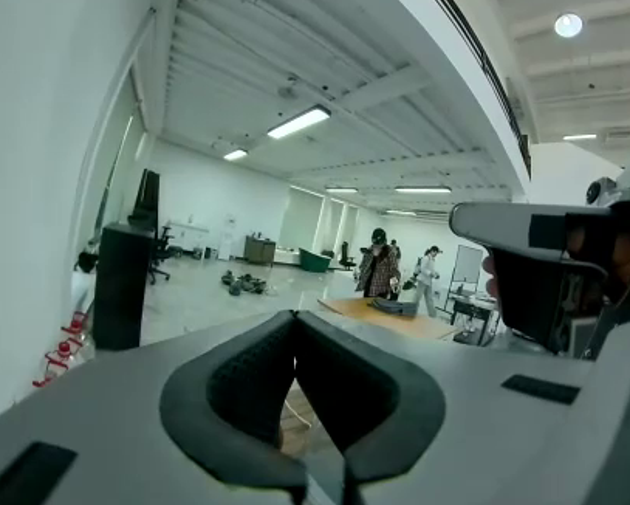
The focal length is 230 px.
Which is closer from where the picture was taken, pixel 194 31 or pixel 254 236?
pixel 194 31

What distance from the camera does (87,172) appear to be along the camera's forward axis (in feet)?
3.301

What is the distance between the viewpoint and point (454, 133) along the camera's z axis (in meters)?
2.435

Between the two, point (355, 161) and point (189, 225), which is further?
point (189, 225)

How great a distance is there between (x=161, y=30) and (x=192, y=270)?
4.107 meters

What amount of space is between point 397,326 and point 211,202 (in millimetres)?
4636

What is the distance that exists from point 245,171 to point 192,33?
3839mm

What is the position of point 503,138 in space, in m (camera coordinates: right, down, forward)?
(2.087, -1.105, 1.981)

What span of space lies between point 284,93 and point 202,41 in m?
0.980

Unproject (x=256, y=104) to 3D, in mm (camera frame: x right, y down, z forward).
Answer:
(-777, -1970, 2645)

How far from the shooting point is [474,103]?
146.0 cm

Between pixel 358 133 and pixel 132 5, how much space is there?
116.89 inches

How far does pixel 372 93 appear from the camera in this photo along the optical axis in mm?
1854

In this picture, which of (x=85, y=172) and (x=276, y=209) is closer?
(x=85, y=172)

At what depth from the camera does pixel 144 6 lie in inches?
28.41

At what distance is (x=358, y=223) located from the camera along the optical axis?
256.61 inches

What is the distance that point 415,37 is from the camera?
3.199 ft

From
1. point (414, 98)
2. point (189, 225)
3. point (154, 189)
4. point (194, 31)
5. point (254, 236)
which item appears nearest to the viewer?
point (194, 31)

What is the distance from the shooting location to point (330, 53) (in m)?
1.498

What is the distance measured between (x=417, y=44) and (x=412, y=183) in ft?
13.207

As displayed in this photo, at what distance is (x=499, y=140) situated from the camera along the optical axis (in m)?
1.904

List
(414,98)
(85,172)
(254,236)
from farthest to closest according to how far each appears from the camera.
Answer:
(254,236) → (414,98) → (85,172)

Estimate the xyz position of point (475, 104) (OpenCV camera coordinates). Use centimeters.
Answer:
(135.7, -112.0, 146.9)
